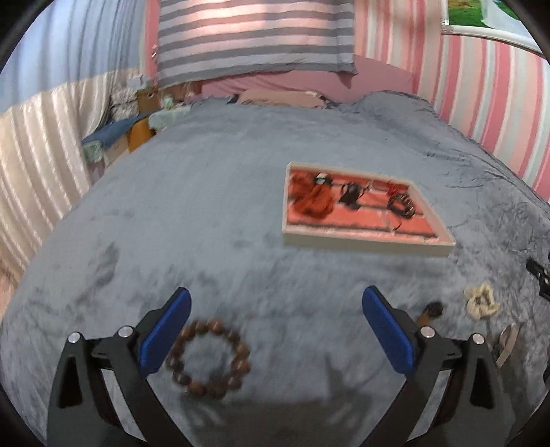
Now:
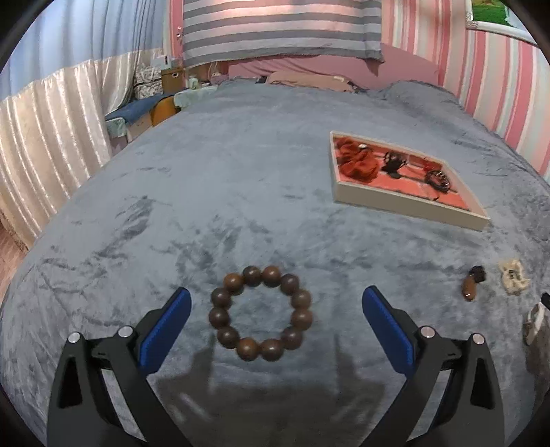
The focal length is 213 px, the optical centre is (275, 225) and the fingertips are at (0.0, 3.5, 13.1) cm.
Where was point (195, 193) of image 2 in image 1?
[154, 241]
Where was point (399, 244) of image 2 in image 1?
[346, 288]
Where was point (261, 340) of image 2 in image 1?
[207, 383]
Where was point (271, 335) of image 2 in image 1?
[215, 379]
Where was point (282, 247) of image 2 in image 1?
[227, 298]
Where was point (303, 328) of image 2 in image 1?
[241, 375]
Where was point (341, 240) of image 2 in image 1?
[284, 289]
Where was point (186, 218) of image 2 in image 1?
[146, 268]
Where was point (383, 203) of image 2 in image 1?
[333, 244]
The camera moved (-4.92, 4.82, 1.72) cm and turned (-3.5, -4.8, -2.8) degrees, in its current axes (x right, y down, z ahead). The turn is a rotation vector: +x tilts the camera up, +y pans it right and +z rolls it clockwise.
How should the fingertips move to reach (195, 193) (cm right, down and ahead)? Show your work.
Same point in image 1: (154, 241)
Lens distortion: too large to triangulate
Depth by eye ≈ 30.6 cm
Right of the camera ≈ -12.2 cm
Down from the camera ≈ -4.9 cm
Offset = (right, down, depth) - fingertips = (-12.2, -4.9, 30.6) - (0.0, 3.5, 13.1) = (-12.2, -8.4, 17.5) cm
Would closing now pinch that exact spot? no
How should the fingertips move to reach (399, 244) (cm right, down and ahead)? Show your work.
Same point in image 1: (346, 288)
Lens distortion: too large to triangulate
Depth by eye ≈ 24.1 cm
Right of the camera ≈ 16.2 cm
Down from the camera ≈ 2.5 cm
Offset = (right, down, depth) - fingertips = (16.2, 2.5, 24.1) - (0.0, 3.5, 13.1) = (16.2, -1.0, 11.0) cm
Would closing now pinch that exact spot? no
